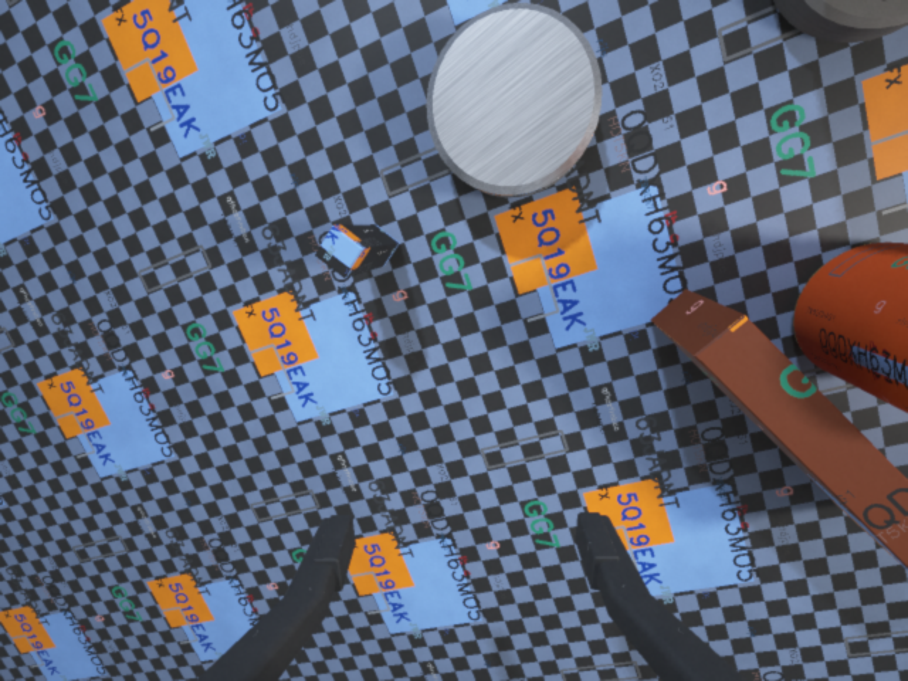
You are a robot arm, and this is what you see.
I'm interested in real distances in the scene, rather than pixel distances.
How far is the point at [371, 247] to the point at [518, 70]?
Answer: ~109 mm
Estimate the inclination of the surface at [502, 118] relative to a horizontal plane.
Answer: ~0°
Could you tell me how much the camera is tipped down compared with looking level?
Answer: ~72°
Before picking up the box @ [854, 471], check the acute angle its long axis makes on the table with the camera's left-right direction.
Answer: ~43°
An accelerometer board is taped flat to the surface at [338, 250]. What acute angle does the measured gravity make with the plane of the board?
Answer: ~90°
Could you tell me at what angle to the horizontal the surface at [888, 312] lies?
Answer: ~90°
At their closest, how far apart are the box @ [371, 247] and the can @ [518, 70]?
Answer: ~53 mm
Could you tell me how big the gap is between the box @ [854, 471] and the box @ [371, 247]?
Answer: ~156 mm
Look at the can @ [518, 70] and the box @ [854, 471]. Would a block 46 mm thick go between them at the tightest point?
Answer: yes
